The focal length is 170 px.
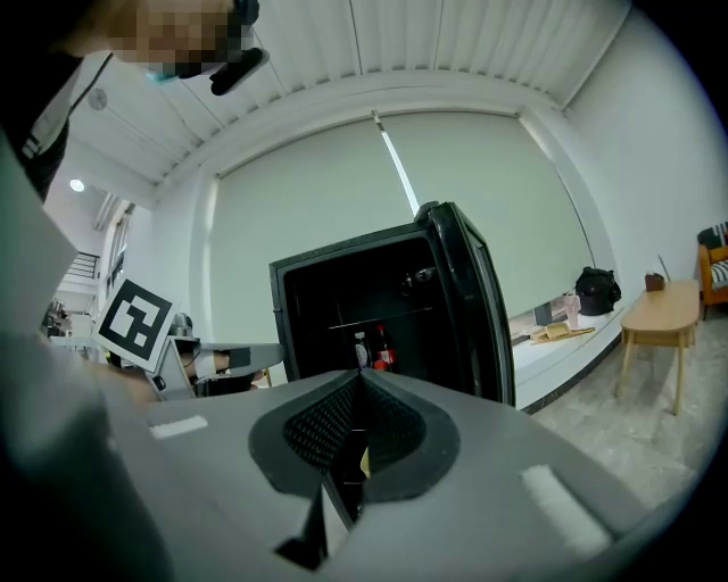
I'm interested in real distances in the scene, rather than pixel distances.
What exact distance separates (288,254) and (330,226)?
349mm

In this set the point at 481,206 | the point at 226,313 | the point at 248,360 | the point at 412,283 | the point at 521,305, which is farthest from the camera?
the point at 226,313

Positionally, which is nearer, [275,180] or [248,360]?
[248,360]

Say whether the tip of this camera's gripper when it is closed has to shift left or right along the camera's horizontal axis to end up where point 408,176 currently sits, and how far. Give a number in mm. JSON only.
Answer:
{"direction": "right", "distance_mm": 344}

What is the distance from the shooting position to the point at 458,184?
105.7 cm

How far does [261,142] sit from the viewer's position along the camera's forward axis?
47.76 inches

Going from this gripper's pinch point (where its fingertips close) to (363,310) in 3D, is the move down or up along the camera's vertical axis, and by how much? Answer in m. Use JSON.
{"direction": "down", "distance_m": 0.038}

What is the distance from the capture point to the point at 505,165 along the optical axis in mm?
1031

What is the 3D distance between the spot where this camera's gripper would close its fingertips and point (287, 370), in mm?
304

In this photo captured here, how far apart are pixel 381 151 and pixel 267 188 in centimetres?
98.5

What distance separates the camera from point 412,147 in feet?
3.72

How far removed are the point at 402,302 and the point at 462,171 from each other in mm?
1220

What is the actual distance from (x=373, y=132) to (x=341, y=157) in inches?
15.51

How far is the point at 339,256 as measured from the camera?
34.5cm

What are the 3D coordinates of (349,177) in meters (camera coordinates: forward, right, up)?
(1.159, -0.094, 0.801)

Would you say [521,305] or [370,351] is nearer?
[370,351]

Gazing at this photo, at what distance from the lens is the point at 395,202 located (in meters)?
1.10

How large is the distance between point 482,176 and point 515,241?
1.833 feet

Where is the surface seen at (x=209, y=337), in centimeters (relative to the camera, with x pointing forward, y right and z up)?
(110.5, -124.4, -42.2)

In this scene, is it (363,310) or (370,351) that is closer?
(370,351)

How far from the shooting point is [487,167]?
1.05 metres

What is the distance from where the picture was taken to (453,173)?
107.2 centimetres

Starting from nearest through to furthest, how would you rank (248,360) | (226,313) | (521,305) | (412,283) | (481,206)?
(248,360) → (412,283) → (521,305) → (481,206) → (226,313)

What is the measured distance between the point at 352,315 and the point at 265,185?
4.606ft

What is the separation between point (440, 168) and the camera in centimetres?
108.7

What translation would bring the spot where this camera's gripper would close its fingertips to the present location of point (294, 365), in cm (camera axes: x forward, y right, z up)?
(22.4, -13.7, -11.6)

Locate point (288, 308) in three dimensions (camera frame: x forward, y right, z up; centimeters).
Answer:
(35.4, -16.0, -5.0)
